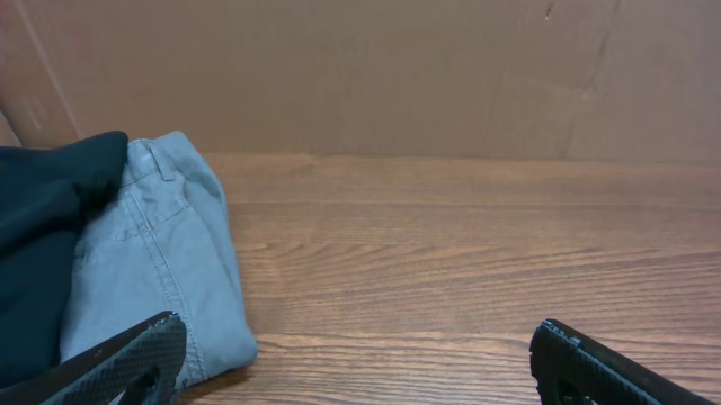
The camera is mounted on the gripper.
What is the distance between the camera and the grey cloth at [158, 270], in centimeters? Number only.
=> 26.0
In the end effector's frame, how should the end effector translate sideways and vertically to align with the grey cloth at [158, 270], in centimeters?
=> left 14.5, down 8.5
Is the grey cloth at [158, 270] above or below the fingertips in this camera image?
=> above
